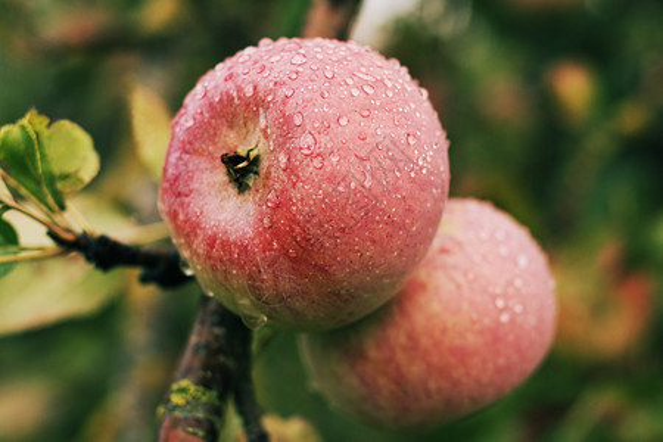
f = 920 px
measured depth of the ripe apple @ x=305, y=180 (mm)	213
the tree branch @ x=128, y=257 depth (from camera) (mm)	254
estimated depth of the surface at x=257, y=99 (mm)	221
